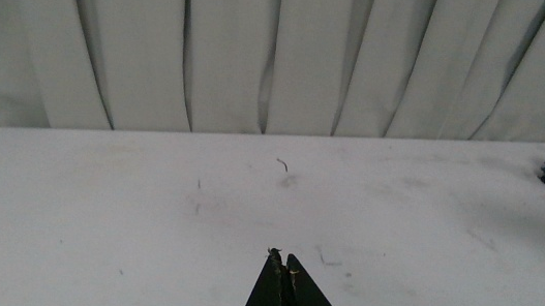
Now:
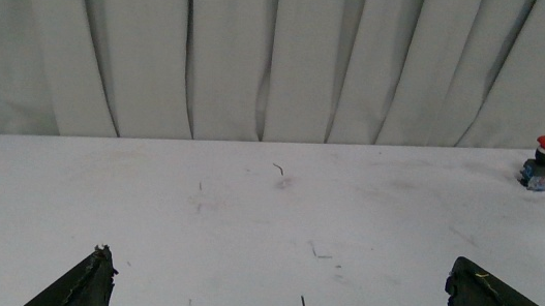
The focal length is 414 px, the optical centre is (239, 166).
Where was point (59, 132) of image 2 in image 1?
[49, 124]
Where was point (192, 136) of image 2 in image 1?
[191, 129]
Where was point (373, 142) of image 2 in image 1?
[383, 135]
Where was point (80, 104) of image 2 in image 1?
[70, 96]
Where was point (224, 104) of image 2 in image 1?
[225, 96]
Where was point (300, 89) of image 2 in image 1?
[306, 79]
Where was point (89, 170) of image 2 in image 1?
[80, 166]
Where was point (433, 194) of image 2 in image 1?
[448, 193]
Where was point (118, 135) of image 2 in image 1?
[112, 128]
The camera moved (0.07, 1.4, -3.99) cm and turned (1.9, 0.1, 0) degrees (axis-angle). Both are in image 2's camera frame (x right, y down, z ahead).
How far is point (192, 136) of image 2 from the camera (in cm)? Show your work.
Match in image 1: (191, 129)
Lens distortion: small
Corrected for the turn = (191, 129) rotated by (-1.9, -0.1, 0) degrees = (190, 143)
Shift in y = 143 - 136 = 7 px, too small to triangulate
Estimated depth ~ 69.7 cm
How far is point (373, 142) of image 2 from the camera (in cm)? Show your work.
Match in image 1: (383, 135)
Lens distortion: small
Corrected for the turn = (383, 135) rotated by (-1.9, -0.1, 0) degrees = (382, 149)
Shift in x = 382 - 373 = 9 px, too small to triangulate
Estimated depth ~ 70.7 cm
